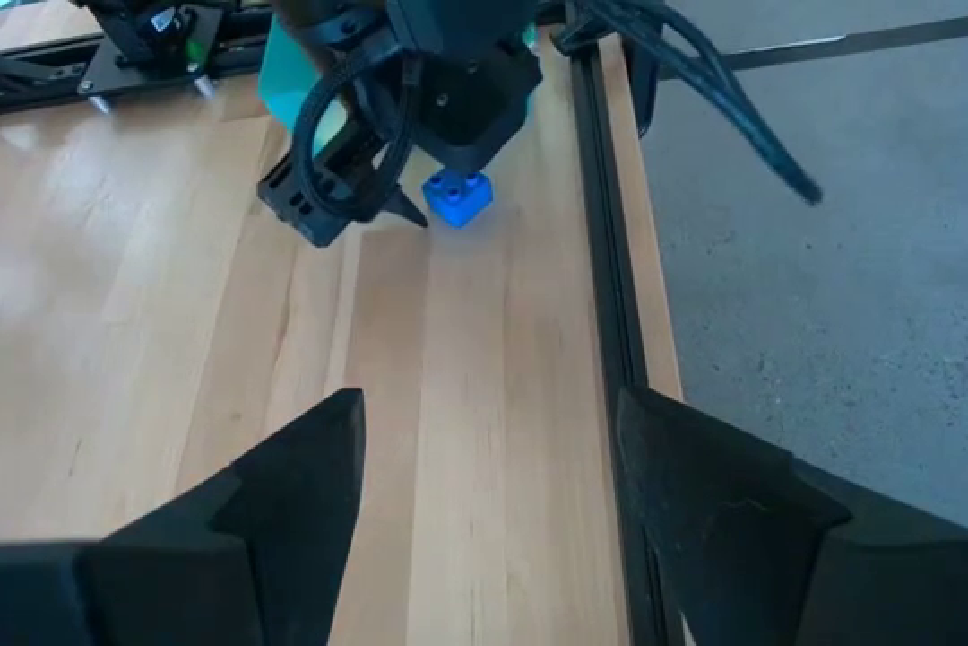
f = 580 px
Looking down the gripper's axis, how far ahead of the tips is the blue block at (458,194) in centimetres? About 27.3 cm.
